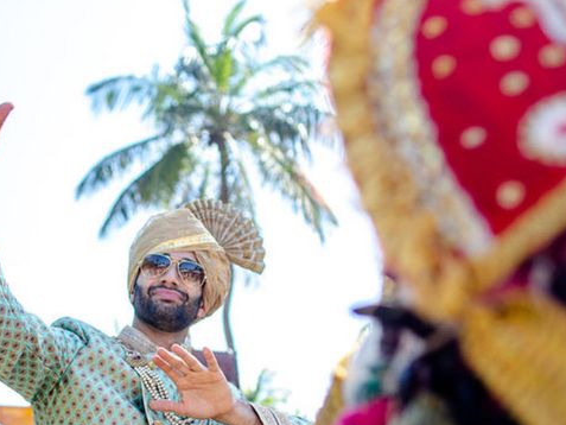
Operator: I'm curious how wide the cream and gold turban @ [203, 242] is. Report lengths in m. Tell me briefly.
Robot: Edge to edge, the cream and gold turban @ [203, 242] spans 0.29 m.
